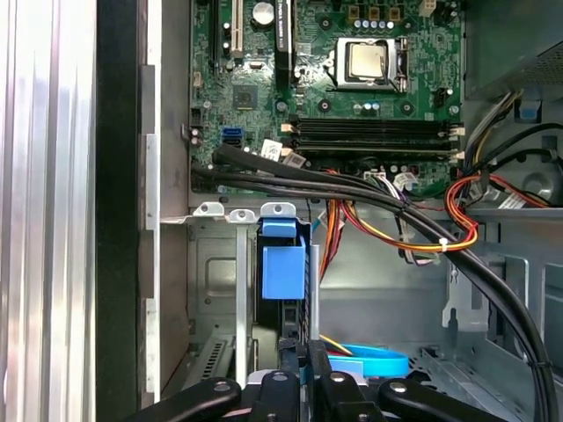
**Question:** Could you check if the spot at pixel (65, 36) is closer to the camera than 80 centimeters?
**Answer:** yes

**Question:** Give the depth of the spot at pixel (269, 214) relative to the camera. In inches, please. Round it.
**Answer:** 7

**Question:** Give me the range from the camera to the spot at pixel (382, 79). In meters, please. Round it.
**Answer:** 0.31

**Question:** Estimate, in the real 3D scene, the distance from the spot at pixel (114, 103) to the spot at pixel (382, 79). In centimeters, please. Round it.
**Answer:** 24

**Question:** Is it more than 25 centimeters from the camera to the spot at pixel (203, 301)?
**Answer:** yes

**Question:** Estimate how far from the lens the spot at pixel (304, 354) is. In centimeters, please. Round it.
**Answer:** 15

